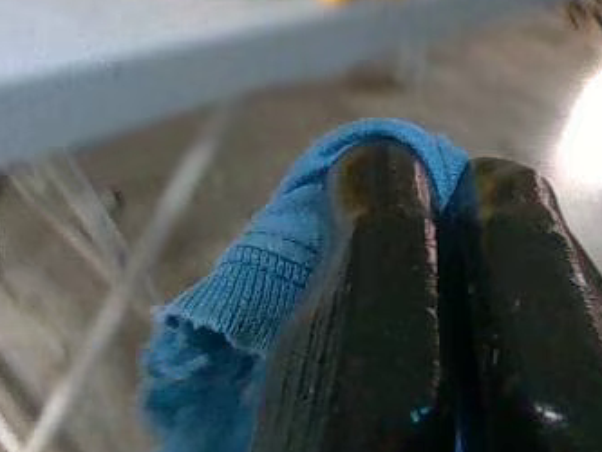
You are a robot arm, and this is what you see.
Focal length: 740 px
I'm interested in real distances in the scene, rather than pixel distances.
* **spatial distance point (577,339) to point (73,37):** 28 centimetres
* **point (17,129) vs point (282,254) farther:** Point (17,129)
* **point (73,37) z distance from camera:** 30 centimetres
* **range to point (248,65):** 36 centimetres
